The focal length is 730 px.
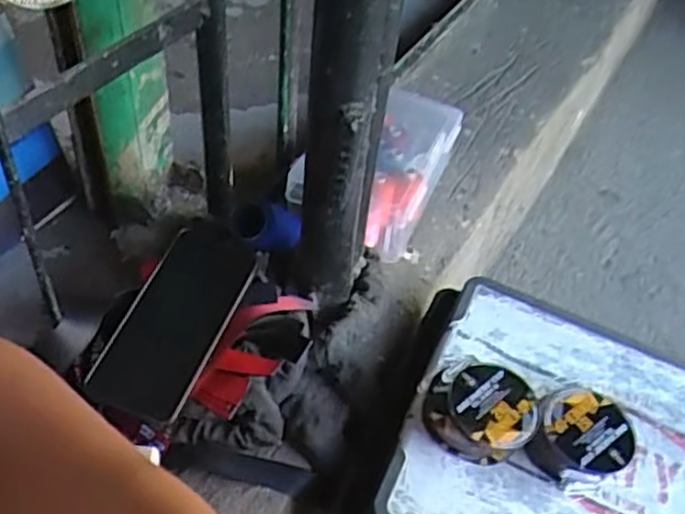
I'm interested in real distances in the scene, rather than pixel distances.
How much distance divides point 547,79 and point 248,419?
0.68 meters

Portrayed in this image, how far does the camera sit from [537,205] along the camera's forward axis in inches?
43.24

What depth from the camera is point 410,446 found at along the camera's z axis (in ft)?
1.94

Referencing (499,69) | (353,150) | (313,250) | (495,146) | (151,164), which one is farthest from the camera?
(499,69)

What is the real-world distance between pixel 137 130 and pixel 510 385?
0.46 m

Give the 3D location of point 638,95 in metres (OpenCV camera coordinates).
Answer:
(0.547, -0.297, 1.339)

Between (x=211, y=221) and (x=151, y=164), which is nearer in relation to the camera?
(x=211, y=221)

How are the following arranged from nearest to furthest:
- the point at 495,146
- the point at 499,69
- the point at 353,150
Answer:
the point at 353,150 < the point at 495,146 < the point at 499,69

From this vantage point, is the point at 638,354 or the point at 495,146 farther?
the point at 495,146

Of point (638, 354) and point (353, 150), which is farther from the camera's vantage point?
point (638, 354)

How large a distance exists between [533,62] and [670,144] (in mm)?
369

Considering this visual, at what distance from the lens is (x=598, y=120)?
1.27m

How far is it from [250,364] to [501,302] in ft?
0.82

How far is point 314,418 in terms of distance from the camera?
616 millimetres

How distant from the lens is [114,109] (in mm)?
741

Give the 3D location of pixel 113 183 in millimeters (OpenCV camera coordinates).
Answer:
(-237, -77, 751)

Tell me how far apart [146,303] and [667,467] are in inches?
21.18

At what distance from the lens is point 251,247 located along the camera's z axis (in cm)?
68.2

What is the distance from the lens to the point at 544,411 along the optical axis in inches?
23.14

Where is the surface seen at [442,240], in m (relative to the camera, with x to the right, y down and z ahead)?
(0.111, -0.018, 0.806)

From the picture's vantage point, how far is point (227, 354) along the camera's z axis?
2.016 feet

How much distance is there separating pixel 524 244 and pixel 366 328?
443 mm

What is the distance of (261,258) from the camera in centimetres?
71.9
